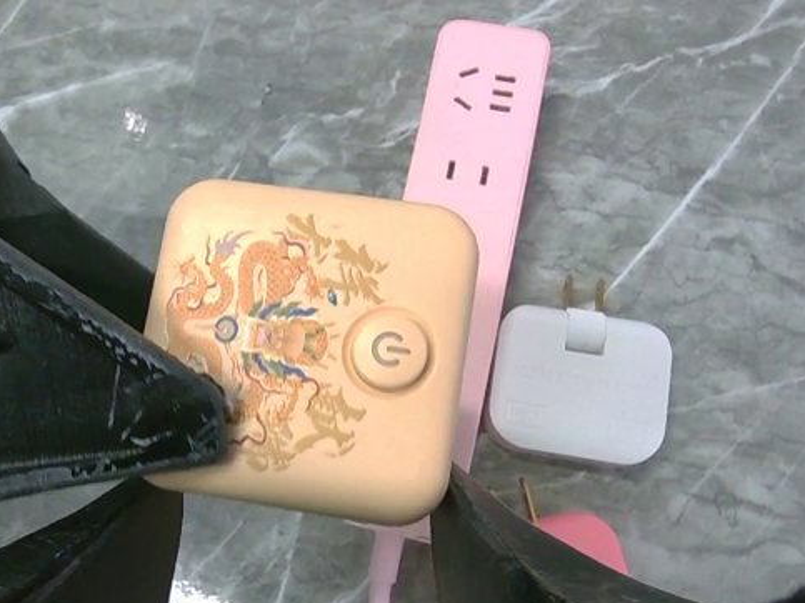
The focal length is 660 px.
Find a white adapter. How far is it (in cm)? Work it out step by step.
Position in the image: (579, 390)
Edge pixels: (494, 370), (668, 398)
Apparent span = √((668 − 494)² + (398 − 370)²) = 176 px
Physical span ≈ 6.4 cm
Distance = focal length × physical span ÷ apparent span = 660 × 6.4 ÷ 176 = 24.0 cm
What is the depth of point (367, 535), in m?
0.255
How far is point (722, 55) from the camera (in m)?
0.278
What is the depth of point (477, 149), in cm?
24.8
